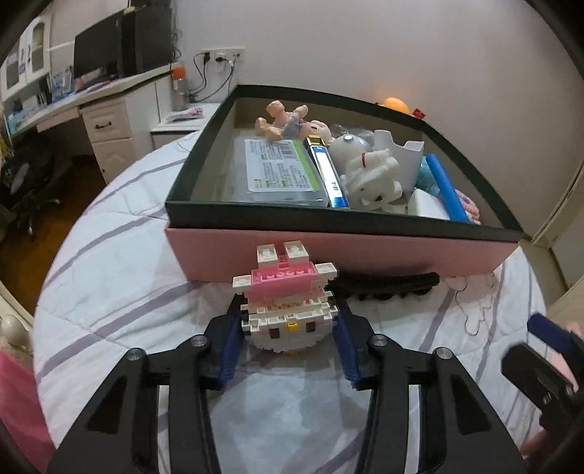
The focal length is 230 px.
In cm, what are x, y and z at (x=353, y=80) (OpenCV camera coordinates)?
(35.7, -85.3, 93.6)

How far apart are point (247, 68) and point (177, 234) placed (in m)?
1.25

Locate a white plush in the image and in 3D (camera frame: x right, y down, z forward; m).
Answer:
(372,175), at (0.060, -0.046, 0.146)

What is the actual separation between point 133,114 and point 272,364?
105.5 cm

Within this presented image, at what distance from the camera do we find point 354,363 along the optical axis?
0.226 ft

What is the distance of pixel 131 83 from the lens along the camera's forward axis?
0.57m

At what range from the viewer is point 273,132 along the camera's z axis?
0.16m

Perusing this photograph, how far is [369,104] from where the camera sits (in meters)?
0.25

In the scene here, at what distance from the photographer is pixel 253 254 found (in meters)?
0.10

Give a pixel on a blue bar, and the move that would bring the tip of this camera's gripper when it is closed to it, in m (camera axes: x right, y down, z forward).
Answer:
(445, 189), offset (0.140, -0.079, 0.028)

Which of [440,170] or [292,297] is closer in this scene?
[292,297]

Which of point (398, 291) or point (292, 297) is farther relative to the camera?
point (398, 291)

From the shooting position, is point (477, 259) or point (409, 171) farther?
point (409, 171)

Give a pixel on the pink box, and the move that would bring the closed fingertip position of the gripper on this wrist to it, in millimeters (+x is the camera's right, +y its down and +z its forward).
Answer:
(346, 251), offset (30, -29, -23)

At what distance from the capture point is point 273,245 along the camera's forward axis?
0.10m

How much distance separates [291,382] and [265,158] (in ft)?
0.46

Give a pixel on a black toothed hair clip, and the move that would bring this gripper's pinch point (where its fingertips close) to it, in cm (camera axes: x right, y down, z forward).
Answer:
[387, 284], offset (5.9, -0.9, -0.9)

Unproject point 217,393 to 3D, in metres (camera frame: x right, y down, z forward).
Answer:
(-0.033, 0.073, 0.086)

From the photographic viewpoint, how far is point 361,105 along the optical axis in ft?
0.83

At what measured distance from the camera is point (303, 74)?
0.95 metres

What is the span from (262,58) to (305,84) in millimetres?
272

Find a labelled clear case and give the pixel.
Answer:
(281,167)
